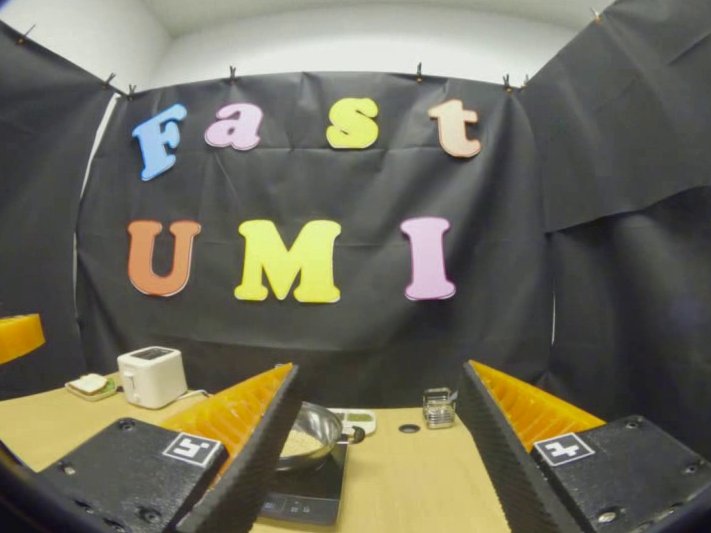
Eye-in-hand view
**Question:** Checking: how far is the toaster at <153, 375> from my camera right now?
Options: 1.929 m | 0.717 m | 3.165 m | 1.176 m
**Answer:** 0.717 m

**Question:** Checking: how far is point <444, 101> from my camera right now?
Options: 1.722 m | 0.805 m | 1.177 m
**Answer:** 1.177 m

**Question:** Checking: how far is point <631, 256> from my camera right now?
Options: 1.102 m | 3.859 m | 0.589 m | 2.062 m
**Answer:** 0.589 m

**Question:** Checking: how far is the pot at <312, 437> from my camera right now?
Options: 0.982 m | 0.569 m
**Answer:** 0.569 m

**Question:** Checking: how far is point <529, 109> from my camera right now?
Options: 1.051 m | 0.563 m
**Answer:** 1.051 m

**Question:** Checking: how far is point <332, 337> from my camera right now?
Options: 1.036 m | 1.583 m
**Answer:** 1.036 m

